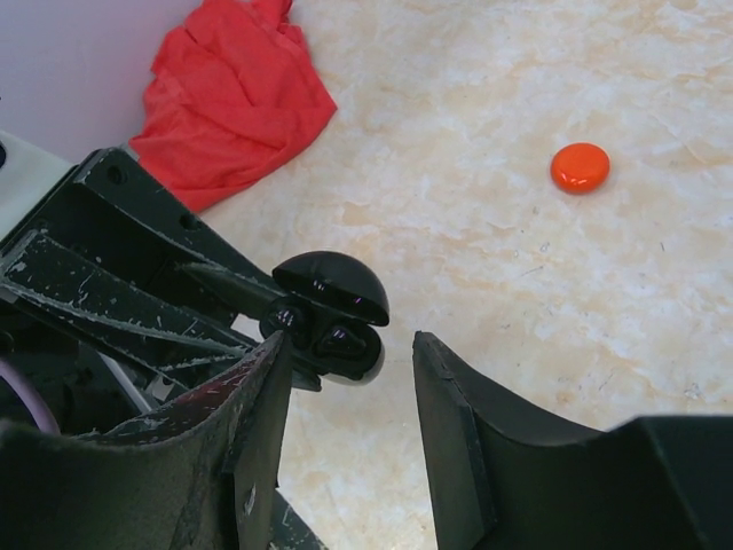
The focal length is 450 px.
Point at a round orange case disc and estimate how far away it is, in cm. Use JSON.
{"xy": [581, 165], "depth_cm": 39.6}
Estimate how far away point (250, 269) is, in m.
0.19
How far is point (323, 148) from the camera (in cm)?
52.1
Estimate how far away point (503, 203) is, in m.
0.43
